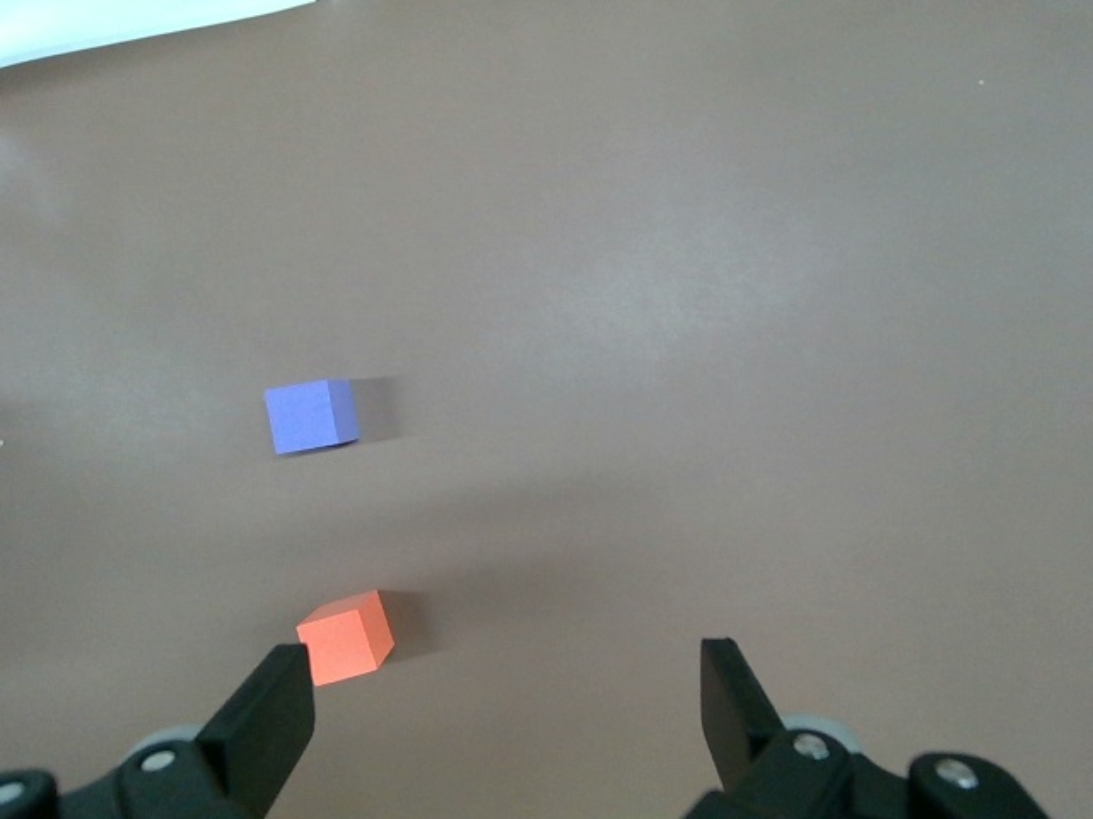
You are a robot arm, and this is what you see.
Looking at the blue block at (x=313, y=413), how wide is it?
My estimate is 7.5 centimeters.
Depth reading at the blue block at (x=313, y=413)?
That's 59.8 centimeters.
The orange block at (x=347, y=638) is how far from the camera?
60.7 centimeters or so.
